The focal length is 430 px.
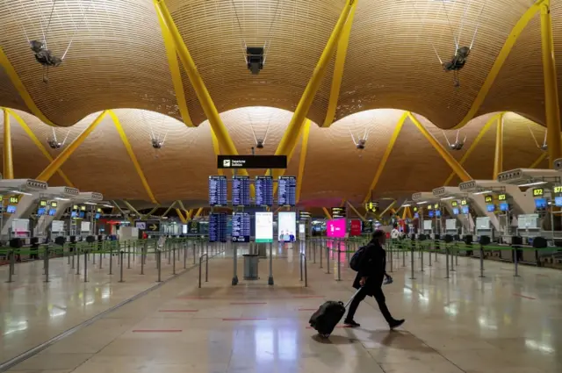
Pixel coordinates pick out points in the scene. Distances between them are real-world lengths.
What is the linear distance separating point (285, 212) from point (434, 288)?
500 centimetres

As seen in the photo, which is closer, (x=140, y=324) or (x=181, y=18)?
(x=140, y=324)

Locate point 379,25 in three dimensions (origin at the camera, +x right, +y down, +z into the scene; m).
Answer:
(4.76, -7.79, 20.97)

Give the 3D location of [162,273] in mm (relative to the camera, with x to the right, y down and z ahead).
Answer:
(-4389, 3207, 16047)

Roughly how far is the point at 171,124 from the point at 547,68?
1222 inches

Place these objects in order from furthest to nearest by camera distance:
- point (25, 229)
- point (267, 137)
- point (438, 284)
point (267, 137) > point (25, 229) > point (438, 284)

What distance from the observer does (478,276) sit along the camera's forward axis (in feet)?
49.3

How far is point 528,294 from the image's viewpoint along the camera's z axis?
34.9 ft

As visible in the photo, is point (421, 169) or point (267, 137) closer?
point (267, 137)

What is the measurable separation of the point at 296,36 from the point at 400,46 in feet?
17.8

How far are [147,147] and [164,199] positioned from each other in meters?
14.9

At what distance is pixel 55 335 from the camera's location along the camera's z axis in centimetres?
645

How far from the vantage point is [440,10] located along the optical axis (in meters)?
20.2

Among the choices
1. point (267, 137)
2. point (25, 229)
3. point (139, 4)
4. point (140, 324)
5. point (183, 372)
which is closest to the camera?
point (183, 372)

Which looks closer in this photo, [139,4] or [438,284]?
[438,284]

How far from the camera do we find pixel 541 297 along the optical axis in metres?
10.2

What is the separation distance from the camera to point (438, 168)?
50.0 metres

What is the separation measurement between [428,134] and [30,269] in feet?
111

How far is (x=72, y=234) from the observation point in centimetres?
3300

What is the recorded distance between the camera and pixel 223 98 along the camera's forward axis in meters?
26.9

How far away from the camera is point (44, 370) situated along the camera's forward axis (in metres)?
4.81

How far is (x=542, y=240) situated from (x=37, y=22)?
22517 millimetres

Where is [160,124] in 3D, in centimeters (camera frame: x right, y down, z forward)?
(-1158, -598, 4172)
